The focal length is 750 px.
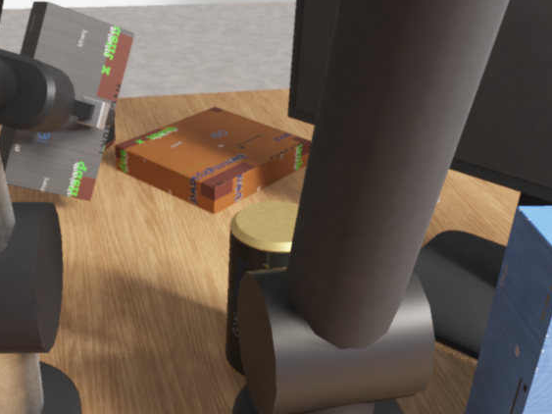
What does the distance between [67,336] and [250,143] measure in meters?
0.348

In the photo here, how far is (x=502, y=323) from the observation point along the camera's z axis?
0.468 m

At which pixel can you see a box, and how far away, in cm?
(212, 158), 81.5 cm

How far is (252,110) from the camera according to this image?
3.373ft

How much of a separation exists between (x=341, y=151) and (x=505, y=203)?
54.6 centimetres

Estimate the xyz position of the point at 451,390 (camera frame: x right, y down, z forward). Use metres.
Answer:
(0.130, 0.136, 0.561)

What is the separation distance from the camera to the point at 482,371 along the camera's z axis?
497mm

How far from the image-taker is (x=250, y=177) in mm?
799

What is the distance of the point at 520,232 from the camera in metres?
0.444

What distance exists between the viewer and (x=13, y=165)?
0.683 metres

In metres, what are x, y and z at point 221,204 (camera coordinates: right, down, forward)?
(-0.056, -0.003, 0.773)

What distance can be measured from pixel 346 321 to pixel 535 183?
0.276m

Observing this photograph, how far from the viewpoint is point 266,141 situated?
0.862m

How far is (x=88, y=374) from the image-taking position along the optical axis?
1.805 feet
